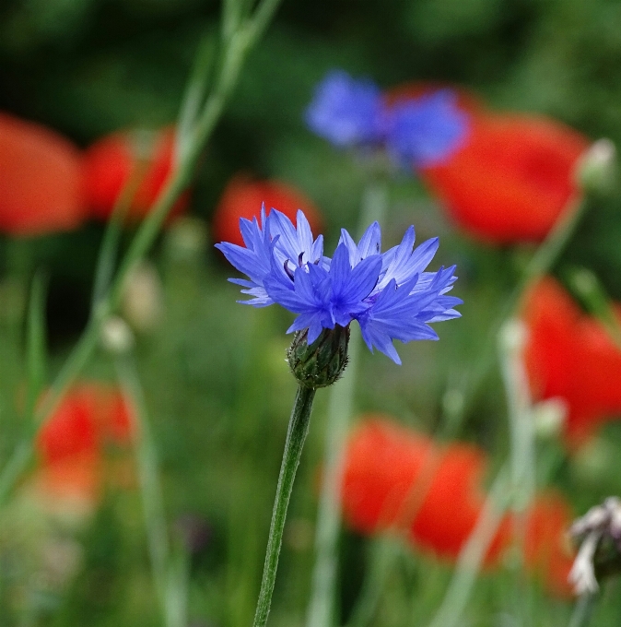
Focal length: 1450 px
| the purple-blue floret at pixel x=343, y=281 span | 1.6 in |
